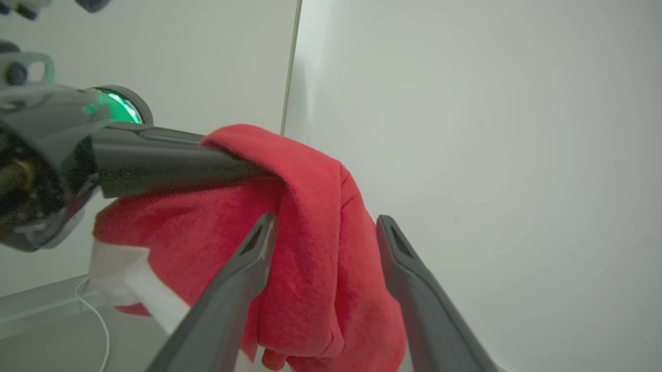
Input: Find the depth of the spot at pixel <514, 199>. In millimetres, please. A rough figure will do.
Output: 448
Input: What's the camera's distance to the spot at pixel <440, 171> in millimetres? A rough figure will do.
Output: 529
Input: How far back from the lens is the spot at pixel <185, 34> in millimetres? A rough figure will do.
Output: 490
